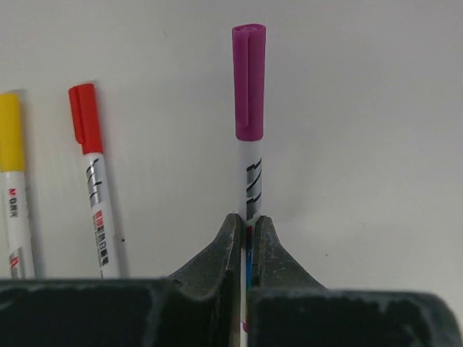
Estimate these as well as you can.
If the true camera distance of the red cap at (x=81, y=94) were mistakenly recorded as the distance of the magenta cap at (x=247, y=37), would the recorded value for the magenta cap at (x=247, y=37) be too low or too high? Too high.
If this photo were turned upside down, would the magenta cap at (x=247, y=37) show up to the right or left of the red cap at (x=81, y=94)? Left.
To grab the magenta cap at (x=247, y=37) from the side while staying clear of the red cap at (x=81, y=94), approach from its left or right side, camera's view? Right.
